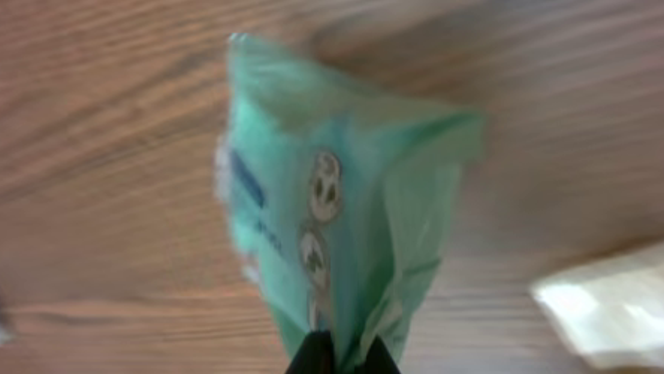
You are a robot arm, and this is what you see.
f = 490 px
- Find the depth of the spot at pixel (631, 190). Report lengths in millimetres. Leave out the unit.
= 196
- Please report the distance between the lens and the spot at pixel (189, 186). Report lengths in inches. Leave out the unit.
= 9.6
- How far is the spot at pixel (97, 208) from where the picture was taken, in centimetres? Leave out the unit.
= 26.1
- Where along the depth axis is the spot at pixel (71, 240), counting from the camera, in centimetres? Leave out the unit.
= 27.2
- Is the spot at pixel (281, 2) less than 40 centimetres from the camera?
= Yes.
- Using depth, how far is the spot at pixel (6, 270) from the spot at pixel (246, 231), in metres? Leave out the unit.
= 0.156
